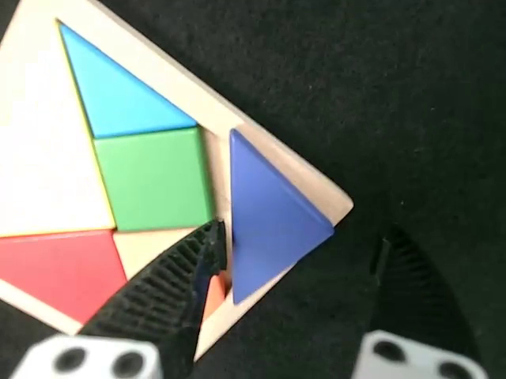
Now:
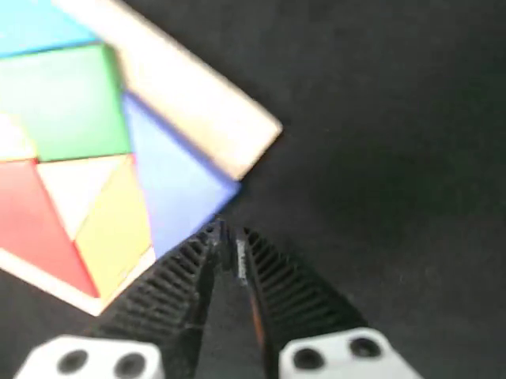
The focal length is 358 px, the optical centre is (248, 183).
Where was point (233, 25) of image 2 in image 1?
[317, 114]
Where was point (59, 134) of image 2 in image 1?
[146, 209]
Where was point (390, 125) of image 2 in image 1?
[460, 199]
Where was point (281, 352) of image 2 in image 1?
on the gripper
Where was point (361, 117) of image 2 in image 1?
[433, 192]
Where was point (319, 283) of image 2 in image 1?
on the gripper
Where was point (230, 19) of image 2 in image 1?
[315, 108]
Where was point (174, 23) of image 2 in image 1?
[263, 112]
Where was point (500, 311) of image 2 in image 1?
out of view
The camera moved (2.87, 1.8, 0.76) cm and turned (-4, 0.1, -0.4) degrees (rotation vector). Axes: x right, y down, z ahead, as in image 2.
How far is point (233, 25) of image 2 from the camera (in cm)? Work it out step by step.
In image 1: (317, 114)
Lens distortion: small
Without the rotation = (317, 114) rotated by (4, -0.1, 0.4) degrees = (318, 88)
Shift in x = 318 − 233 = 85 px
Pixels from centre = 318 − 248 = 70 px
Depth = (focal length × move right − pixels from centre × move ahead) / shift = (358 × 2.87 − 70 × 0.76) / 85 = (1027.46 − 53.2) / 85 = 974.26 / 85 = 11.5 cm
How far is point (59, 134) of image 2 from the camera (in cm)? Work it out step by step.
In image 1: (146, 209)
Lens distortion: small
Without the rotation = (146, 209) rotated by (4, -0.1, 0.4) degrees = (145, 183)
Shift in x = 145 − 59 = 86 px
Pixels from centre = 145 − 248 = -103 px
Depth = (focal length × move right − pixels from centre × move ahead) / shift = (358 × 2.87 − (-103) × 0.76) / 86 = (1027.46 − (-78.28)) / 86 = 1105.74 / 86 = 12.9 cm
